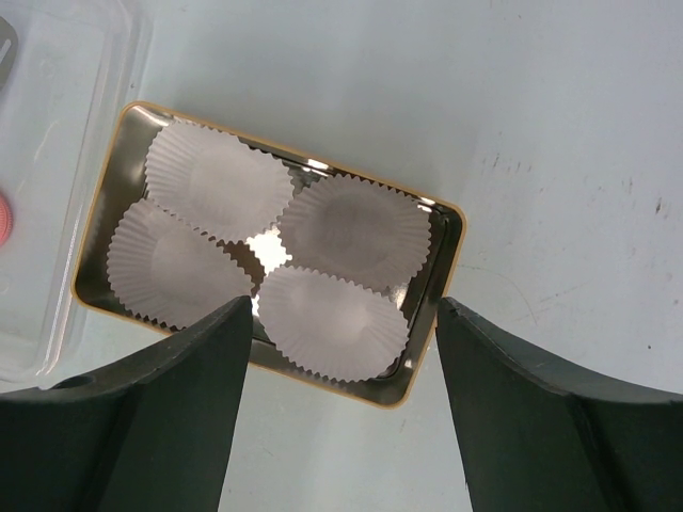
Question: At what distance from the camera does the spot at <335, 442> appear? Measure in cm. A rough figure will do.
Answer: Roughly 27 centimeters.

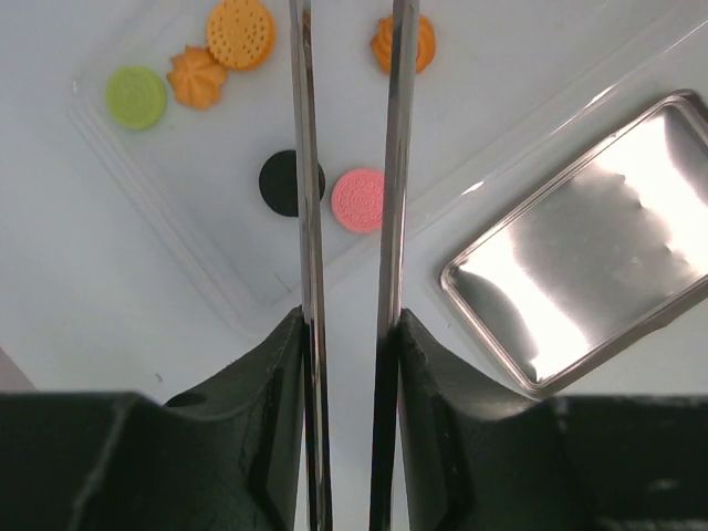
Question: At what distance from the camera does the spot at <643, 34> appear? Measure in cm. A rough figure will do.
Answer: Roughly 26 centimeters.

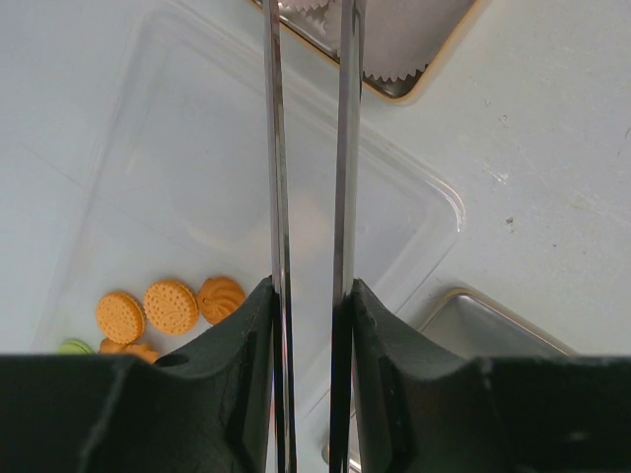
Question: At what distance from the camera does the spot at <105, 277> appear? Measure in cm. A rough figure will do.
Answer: Roughly 34 centimeters.

